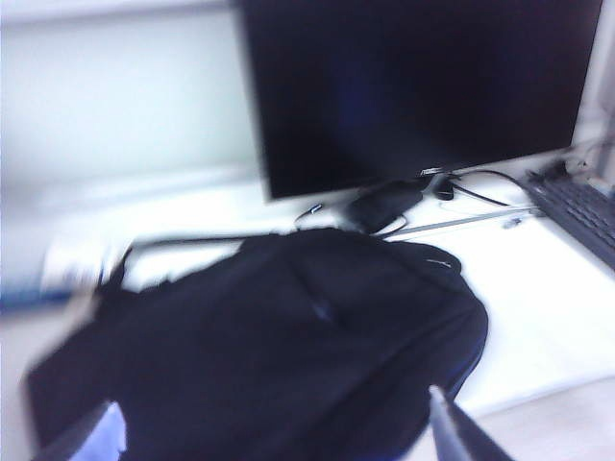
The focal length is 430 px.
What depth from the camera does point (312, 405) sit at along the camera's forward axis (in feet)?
1.262

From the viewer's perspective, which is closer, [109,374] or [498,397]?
[109,374]

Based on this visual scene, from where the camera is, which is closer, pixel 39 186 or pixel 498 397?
pixel 498 397

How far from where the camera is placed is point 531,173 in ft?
2.824

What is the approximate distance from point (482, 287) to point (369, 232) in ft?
0.646

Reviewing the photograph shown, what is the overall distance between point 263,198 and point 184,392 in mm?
430

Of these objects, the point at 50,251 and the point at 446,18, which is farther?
the point at 50,251

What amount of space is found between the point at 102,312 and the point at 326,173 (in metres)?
0.357

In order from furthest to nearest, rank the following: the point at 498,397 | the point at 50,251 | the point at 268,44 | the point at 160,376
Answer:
the point at 50,251 > the point at 268,44 > the point at 498,397 > the point at 160,376

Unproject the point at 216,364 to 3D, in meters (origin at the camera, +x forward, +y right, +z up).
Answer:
(0.407, -0.092, -0.124)

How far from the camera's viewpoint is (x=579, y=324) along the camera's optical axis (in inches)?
21.48

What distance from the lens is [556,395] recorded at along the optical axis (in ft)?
1.724

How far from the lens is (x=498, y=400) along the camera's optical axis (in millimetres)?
467

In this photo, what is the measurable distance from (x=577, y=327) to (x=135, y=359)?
0.510m

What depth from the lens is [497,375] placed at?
48.9 cm

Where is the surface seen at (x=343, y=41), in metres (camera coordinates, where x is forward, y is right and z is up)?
(0.556, 0.035, 0.242)

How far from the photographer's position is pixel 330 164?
2.158 ft

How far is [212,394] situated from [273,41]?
407 mm

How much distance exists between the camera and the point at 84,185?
693 millimetres

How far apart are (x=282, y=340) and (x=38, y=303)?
1.378 ft

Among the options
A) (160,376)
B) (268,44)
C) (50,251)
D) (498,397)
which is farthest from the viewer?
(50,251)

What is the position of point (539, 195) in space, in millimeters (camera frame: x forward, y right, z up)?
(745, 380, 62)

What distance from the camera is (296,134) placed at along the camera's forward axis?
2.019 ft
